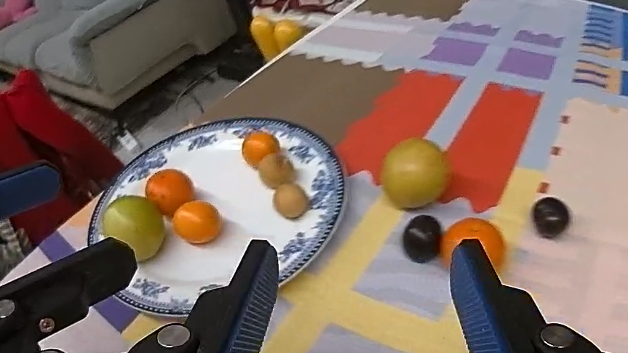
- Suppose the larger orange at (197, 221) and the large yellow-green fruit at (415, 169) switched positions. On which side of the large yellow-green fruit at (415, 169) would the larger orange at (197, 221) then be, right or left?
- Right
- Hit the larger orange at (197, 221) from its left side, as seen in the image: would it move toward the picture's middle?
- Yes
